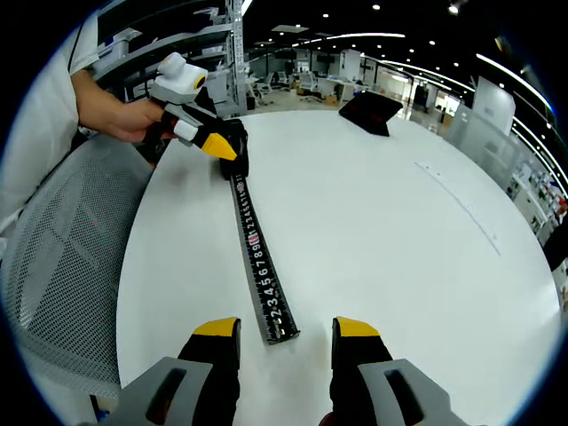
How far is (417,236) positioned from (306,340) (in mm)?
186

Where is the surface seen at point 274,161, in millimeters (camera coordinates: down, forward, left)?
(-111, 313, 22)

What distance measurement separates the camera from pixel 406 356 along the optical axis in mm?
113

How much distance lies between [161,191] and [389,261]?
0.358 meters

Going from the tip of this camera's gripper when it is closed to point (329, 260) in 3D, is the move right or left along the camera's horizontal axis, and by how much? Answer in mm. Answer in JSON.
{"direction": "right", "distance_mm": 39}

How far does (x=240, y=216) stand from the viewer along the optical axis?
21.8cm

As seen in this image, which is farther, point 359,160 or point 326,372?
point 359,160

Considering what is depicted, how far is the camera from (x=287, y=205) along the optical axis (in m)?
0.237

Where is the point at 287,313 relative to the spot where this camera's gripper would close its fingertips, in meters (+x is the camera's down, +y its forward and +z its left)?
(0.007, 0.009, 0.003)

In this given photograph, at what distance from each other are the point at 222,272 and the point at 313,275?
89 mm

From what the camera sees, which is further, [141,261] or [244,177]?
[244,177]

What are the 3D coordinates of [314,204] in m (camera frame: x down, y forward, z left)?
(-0.026, 0.237, -0.035)

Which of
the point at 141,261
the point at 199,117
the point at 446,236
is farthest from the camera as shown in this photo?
the point at 199,117

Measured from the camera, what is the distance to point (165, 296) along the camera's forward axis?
15.1 centimetres

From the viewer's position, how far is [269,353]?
0.125 metres

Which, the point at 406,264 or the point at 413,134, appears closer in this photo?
the point at 406,264

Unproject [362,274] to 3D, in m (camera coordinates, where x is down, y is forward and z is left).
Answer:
(0.049, 0.172, -0.075)

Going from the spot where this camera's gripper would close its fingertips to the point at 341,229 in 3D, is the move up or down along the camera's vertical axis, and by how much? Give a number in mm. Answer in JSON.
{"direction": "up", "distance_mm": 57}

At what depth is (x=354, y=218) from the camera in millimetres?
222

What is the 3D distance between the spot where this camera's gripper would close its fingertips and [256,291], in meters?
0.048

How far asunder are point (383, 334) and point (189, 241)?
0.739 feet

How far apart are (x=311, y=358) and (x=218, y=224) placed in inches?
6.87

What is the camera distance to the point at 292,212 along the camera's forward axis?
228mm

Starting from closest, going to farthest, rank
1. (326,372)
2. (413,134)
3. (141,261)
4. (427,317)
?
(326,372)
(427,317)
(141,261)
(413,134)

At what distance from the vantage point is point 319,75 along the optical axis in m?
3.995

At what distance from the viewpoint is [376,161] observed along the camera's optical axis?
0.318 metres

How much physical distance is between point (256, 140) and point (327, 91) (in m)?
4.786
